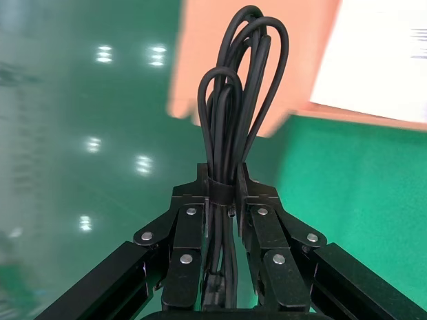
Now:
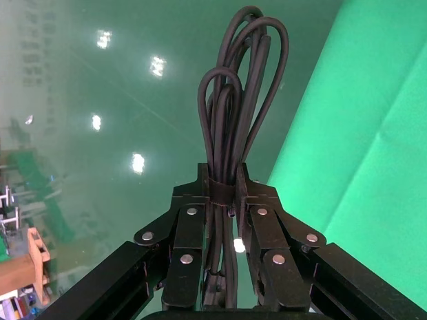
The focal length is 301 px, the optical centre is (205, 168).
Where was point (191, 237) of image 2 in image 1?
on the gripper
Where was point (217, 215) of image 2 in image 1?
on the gripper
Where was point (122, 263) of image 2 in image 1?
on the gripper
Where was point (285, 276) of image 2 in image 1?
on the gripper
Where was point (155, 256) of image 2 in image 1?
on the gripper
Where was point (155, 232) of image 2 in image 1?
on the gripper
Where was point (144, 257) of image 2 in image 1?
on the gripper
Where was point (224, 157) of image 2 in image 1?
on the gripper
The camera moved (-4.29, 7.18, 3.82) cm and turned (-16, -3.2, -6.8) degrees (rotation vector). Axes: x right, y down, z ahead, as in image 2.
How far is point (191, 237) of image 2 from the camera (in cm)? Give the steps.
In image 1: it moves with the camera, so can't triangulate
Depth ~ 10.5 cm
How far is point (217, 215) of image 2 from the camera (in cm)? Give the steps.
In image 1: it moves with the camera, so can't triangulate
Depth ~ 15.5 cm
